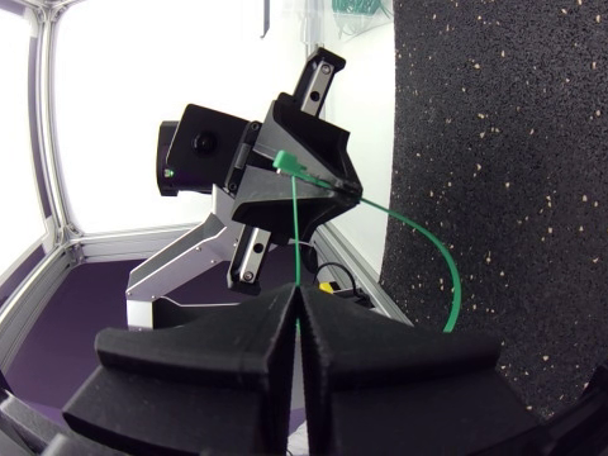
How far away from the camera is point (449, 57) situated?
9.45 inches

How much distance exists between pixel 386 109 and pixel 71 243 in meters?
0.844

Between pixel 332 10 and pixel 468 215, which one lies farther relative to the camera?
pixel 332 10

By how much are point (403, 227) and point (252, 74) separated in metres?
0.529

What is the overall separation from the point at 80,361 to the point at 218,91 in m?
0.757

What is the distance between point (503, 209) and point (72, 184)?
36.30 inches

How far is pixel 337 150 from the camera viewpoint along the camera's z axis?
154mm

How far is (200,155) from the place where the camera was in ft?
0.561

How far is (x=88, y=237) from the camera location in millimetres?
654

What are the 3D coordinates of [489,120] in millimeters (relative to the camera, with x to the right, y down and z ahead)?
(173, -97, 213)

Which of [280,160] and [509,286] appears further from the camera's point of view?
[509,286]

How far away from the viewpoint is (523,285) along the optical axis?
19.7 cm

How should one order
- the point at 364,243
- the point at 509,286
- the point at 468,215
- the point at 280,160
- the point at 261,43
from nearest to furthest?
the point at 280,160 < the point at 509,286 < the point at 468,215 < the point at 364,243 < the point at 261,43

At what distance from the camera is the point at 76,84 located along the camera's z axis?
0.510 m

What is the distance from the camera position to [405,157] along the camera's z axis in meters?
0.364

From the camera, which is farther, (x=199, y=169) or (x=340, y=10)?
(x=340, y=10)

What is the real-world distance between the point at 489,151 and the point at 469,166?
0.033m

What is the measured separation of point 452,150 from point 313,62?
19.1 centimetres

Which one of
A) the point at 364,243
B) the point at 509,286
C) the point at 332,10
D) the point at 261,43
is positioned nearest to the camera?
the point at 509,286

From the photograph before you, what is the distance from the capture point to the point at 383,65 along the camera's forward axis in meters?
0.385

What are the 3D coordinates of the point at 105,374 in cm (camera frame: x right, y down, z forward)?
(-3.7, 2.9, 4.0)

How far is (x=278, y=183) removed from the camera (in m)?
0.119

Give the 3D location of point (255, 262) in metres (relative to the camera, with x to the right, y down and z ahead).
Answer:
(-0.031, 0.022, 0.179)
